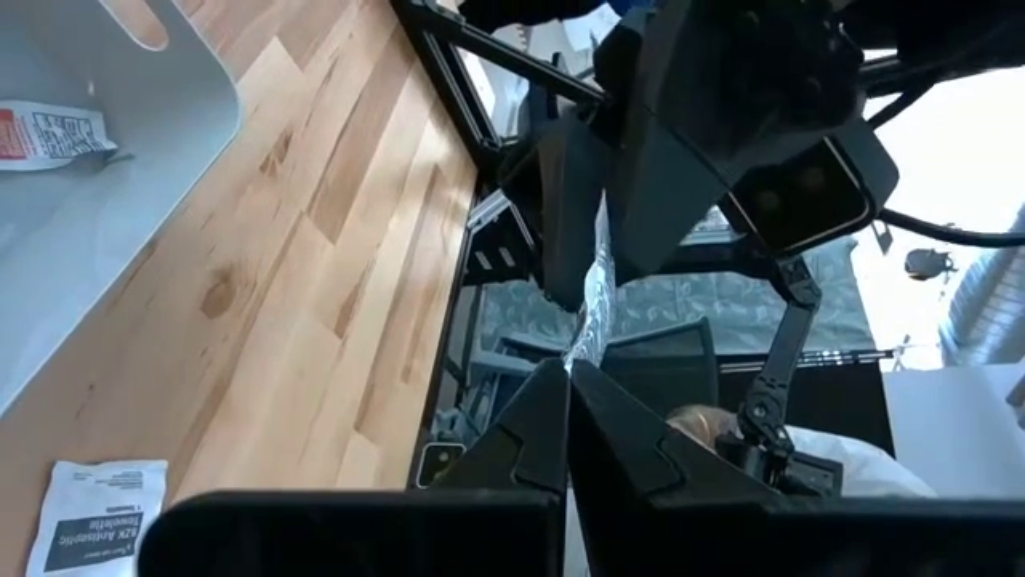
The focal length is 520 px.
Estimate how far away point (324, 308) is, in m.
0.405
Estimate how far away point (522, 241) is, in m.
0.827
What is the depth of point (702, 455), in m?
0.064
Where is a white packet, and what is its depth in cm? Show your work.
Pixel: (48, 133)
Edges: (58, 106), (58, 165)
Span in pixels = 165 - 106 = 59 px
Physical span ≈ 2.8 cm
Depth = focal length · physical span / span in pixels = 520 · 2.8 / 59 = 24.7 cm
